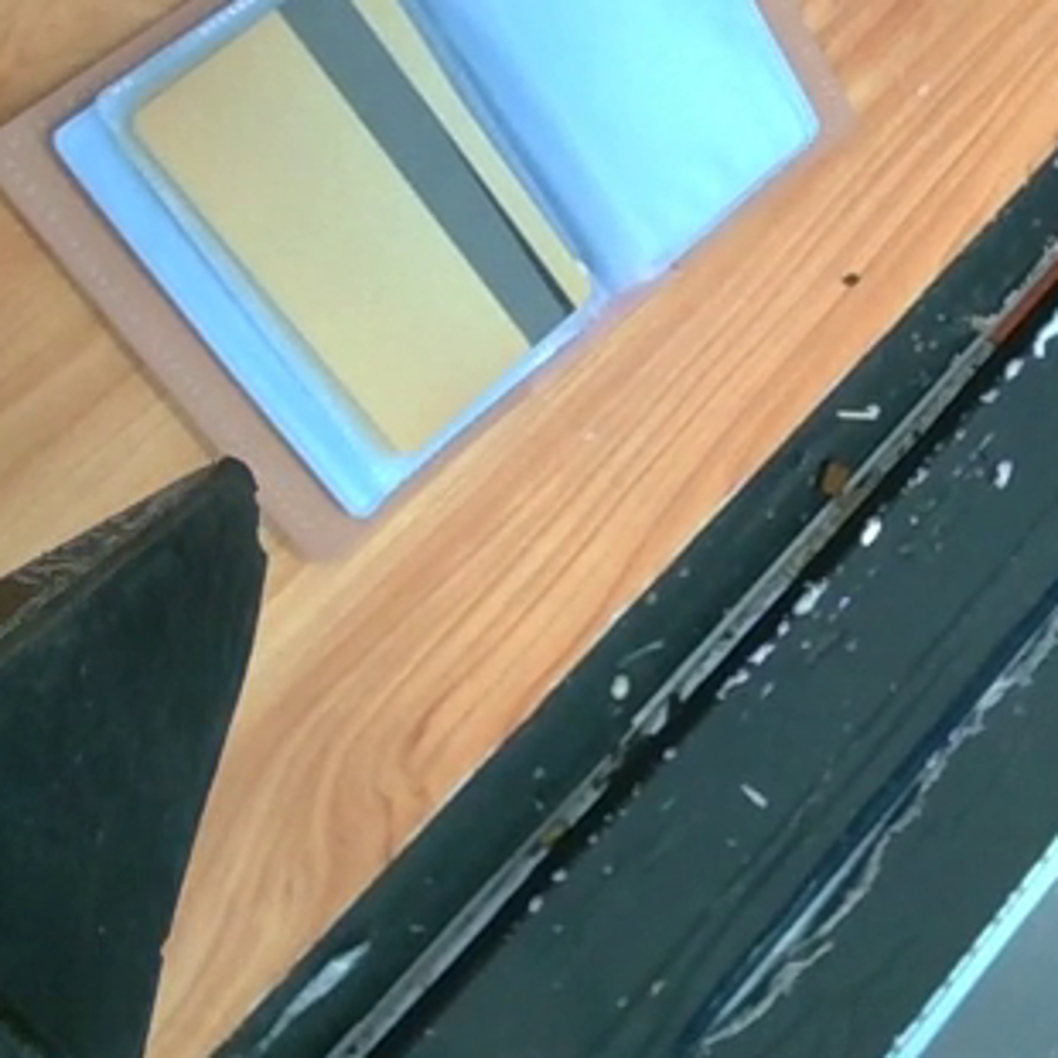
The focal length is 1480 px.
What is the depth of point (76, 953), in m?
0.10
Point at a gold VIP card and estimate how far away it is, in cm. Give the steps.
Position in the image: (319, 145)
Edge pixels: (239, 32), (511, 366)
Apparent size = sqrt((511 - 239)**2 + (366 - 32)**2) = 431 px
Physical size ~ 8.5 cm
Depth = focal length * physical size / apparent size = 1480 * 8.5 / 431 = 29.2 cm
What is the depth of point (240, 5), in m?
0.27
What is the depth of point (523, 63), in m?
0.30
